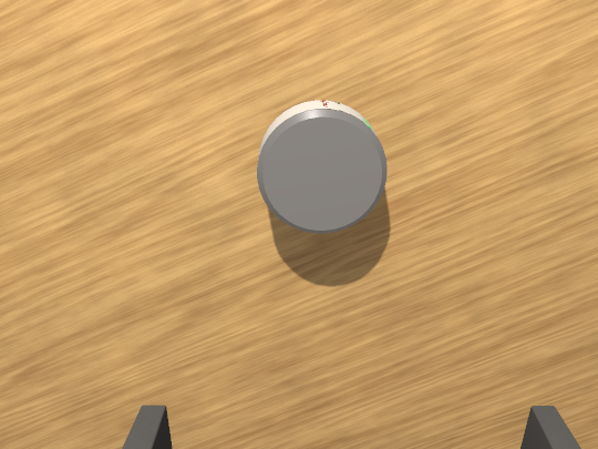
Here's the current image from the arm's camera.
Question: Judging by depth only, is the spot at (316, 415) nearer to the viewer than the can near (321, 166)?
Answer: no

Question: I'd like the distance from the camera to the spot at (131, 226).
Answer: 0.396m

Question: Identify the one closer to the camera: the spot at (73, 28) or the spot at (246, 230).
Answer: the spot at (73, 28)

